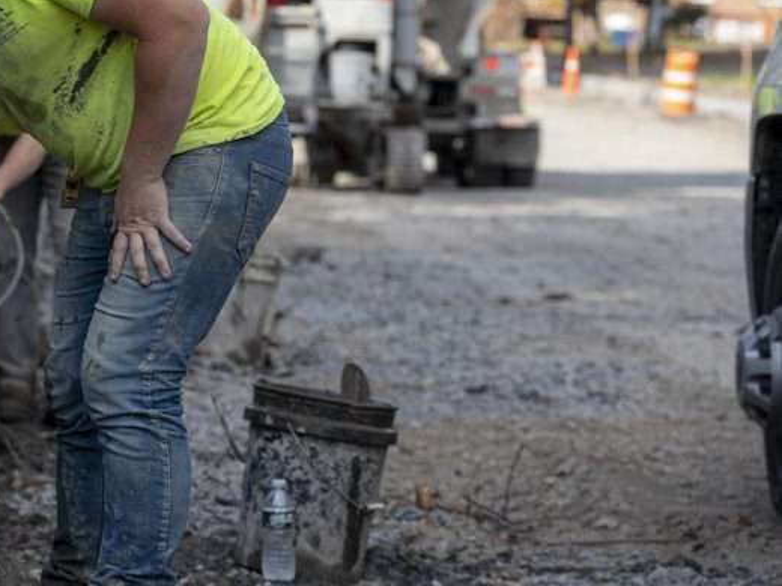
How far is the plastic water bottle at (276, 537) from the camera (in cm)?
986.5
